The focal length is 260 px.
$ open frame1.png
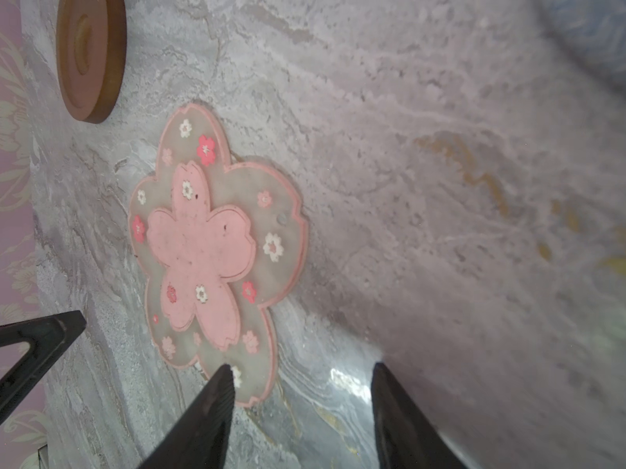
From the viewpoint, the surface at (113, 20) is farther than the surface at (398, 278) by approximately 7.5 cm.
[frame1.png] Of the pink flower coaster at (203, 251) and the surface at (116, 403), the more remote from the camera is the surface at (116, 403).
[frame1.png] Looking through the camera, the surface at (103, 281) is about 23.0 cm away.
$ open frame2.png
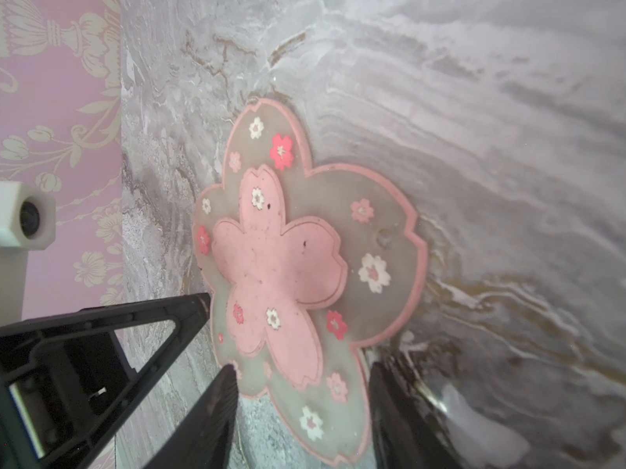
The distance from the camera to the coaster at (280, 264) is 12.5 cm.
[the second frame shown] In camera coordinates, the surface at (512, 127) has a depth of 6.7 cm.
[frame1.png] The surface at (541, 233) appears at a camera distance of 7.3 cm.
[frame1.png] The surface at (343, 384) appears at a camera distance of 10.9 cm.
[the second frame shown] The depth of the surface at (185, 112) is 18.2 cm.
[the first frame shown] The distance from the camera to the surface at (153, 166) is 17.1 cm.
